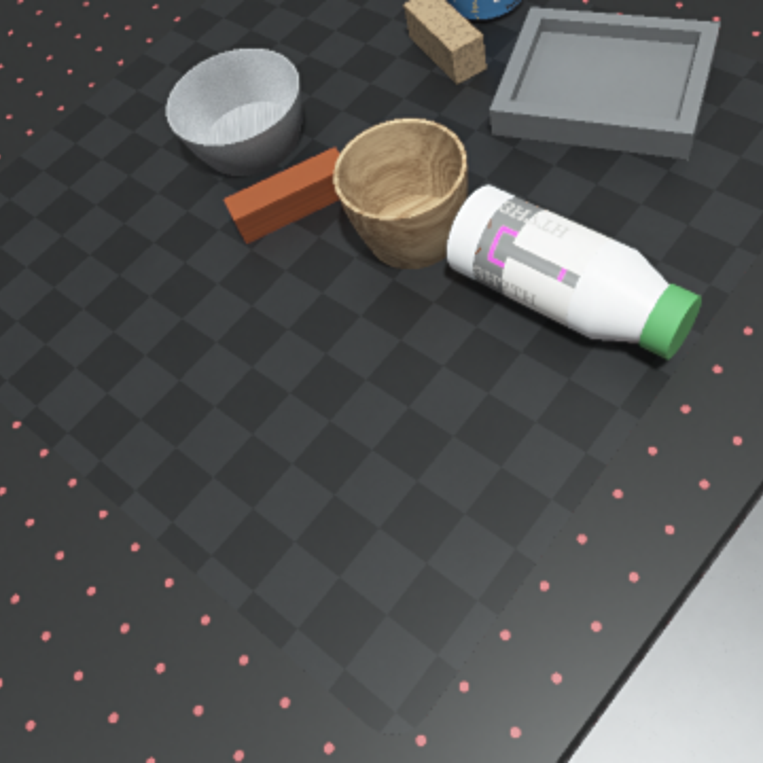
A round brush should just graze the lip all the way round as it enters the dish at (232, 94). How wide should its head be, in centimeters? 7
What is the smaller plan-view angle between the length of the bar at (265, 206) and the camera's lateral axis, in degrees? 25
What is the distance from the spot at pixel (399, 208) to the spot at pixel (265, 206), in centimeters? 7
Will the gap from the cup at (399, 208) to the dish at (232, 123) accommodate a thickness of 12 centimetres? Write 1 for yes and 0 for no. 0
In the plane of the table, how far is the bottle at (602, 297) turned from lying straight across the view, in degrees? 38
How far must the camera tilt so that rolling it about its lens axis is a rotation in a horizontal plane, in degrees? 32
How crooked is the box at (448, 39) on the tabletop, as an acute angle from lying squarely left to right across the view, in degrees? 61
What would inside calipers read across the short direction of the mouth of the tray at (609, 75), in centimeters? 7
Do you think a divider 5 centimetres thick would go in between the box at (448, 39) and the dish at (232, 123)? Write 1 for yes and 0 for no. 1
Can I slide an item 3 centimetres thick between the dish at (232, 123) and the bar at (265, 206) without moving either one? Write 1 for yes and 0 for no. 0
